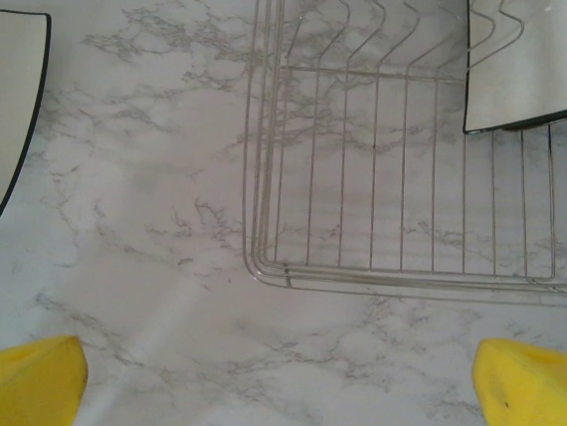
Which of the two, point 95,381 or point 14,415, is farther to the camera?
point 95,381

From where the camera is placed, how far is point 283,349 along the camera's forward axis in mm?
383

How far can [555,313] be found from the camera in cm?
39.8

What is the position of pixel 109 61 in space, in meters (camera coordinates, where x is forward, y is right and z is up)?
(0.408, -0.185, 0.161)

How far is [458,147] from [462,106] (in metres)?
0.047

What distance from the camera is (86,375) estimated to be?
94 millimetres

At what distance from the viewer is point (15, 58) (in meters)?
0.404

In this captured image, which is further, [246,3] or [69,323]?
[246,3]

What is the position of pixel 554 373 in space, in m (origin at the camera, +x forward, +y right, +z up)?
(0.073, 0.050, -0.030)

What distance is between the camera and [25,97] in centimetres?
40.0

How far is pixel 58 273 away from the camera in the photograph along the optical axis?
15.03 inches

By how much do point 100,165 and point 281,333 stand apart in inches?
9.79

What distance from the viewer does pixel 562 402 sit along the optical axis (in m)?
0.067

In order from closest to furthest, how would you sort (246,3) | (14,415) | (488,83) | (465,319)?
1. (14,415)
2. (488,83)
3. (465,319)
4. (246,3)

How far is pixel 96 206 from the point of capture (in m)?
0.391

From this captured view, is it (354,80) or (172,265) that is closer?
(172,265)

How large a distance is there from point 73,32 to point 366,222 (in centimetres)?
37.1

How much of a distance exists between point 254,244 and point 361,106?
0.183 m

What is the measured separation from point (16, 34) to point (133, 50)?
126 mm

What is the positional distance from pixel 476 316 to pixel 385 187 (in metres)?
0.157

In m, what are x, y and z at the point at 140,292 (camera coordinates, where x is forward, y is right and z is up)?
(0.383, -0.140, -0.078)

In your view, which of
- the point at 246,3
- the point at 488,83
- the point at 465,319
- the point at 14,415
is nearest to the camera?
the point at 14,415

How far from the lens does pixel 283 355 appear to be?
1.255 feet
